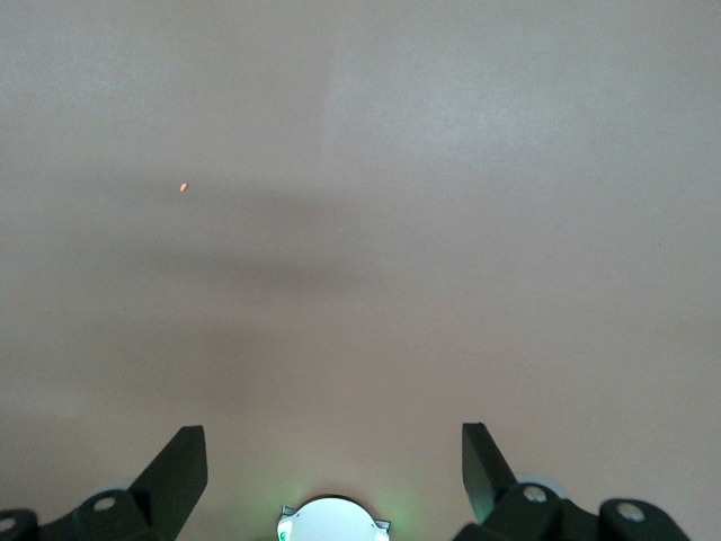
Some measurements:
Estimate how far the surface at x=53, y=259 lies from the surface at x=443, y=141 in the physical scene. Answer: Around 22.7 inches
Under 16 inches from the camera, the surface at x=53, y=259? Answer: No
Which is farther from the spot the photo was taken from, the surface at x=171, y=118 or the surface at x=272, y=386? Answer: The surface at x=272, y=386
